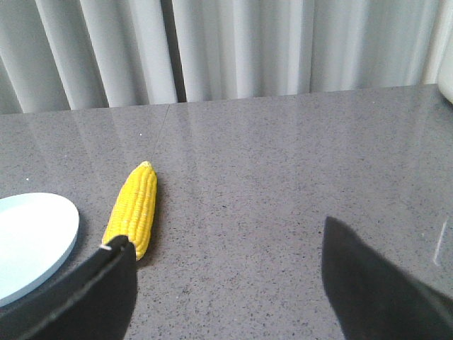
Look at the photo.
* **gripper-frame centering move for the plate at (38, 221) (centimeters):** left by 25; down by 17
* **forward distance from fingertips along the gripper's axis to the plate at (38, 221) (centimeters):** 31
